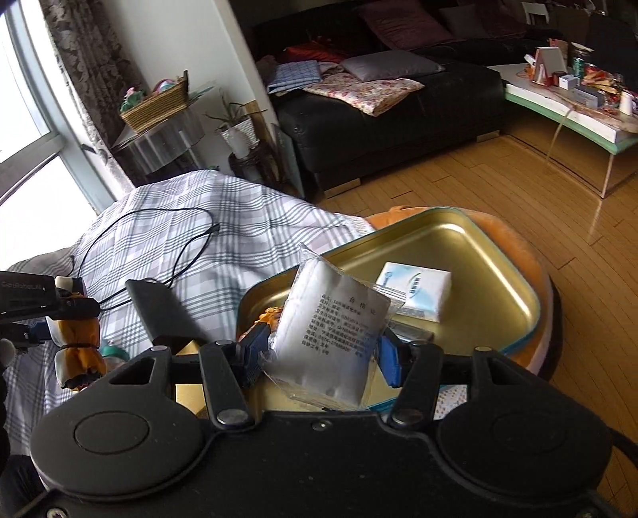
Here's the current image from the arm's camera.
dist the spot at column 522, row 61 to the spot at column 536, row 430 (centimetres):
248.9
closer one (the spot at column 522, row 61, the spot at column 237, row 35):
spot at column 237, row 35
depth order the spot at column 531, row 281 vs the spot at column 310, row 342 - farther:
spot at column 531, row 281
the spot at column 542, row 71 or the spot at column 536, row 430 farther away:
spot at column 542, row 71
the spot at column 90, row 109 z-depth (centimetres):
67.6
Euclidean distance the spot at column 310, row 342 to the spot at column 542, row 71 (centimetres):
139.0
